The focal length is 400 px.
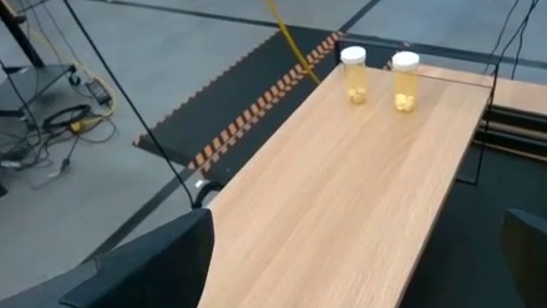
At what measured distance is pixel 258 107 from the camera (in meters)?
2.313

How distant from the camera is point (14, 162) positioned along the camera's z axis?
235.8 cm

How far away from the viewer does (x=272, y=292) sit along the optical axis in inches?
11.92

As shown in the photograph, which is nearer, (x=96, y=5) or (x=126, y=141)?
(x=126, y=141)

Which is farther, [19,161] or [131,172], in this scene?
[19,161]

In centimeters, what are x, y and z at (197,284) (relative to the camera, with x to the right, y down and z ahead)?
(-1.8, 3.1, 9.6)

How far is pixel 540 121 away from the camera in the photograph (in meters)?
0.552

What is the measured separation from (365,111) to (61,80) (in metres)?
3.055

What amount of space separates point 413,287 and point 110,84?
2.893 metres

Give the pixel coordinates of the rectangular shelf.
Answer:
(342, 202)

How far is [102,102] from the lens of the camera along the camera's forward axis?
270.4cm

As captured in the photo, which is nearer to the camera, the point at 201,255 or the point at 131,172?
the point at 201,255

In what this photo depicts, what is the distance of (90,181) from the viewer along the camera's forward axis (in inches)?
84.91

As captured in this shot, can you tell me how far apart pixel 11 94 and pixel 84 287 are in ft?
10.750

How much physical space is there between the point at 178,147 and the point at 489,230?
1.883 m

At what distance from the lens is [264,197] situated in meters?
0.379

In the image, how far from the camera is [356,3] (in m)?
3.153

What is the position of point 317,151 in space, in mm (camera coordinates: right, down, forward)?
(46, -2, 413)
